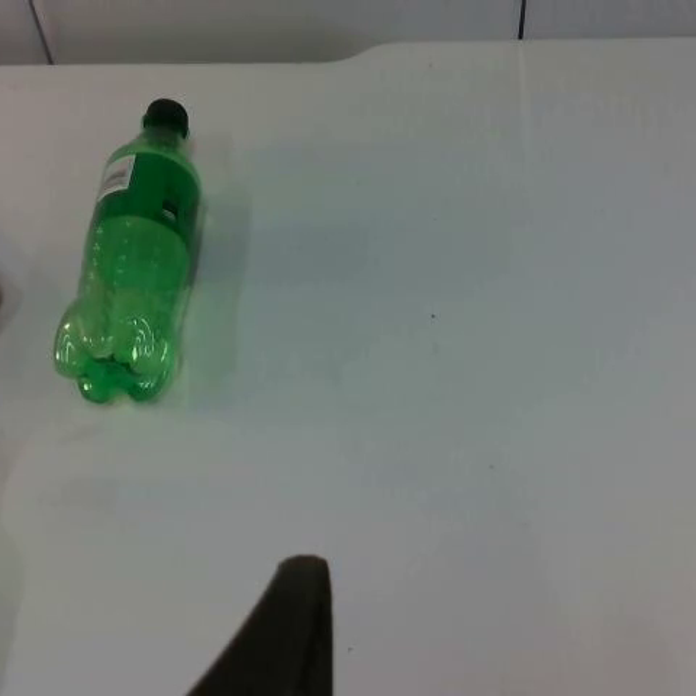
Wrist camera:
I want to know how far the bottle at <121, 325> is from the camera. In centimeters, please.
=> 47 cm
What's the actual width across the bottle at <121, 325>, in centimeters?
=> 6 cm
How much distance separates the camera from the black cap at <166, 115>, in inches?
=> 24 in
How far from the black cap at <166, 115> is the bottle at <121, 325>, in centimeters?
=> 20 cm
